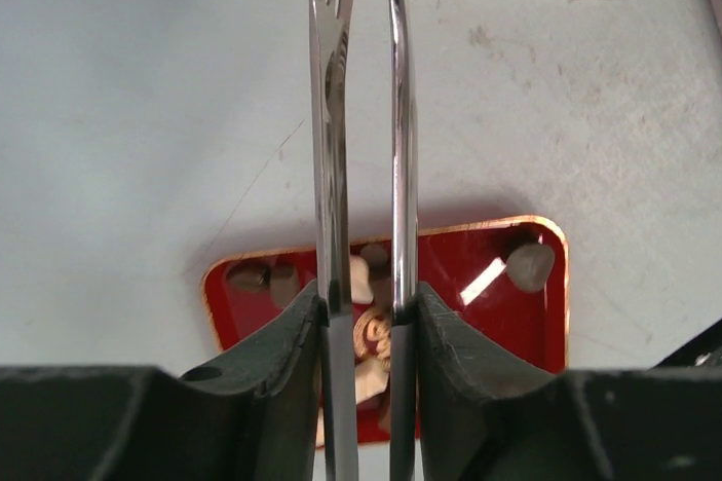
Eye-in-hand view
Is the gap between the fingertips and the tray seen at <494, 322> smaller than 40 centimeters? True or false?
true
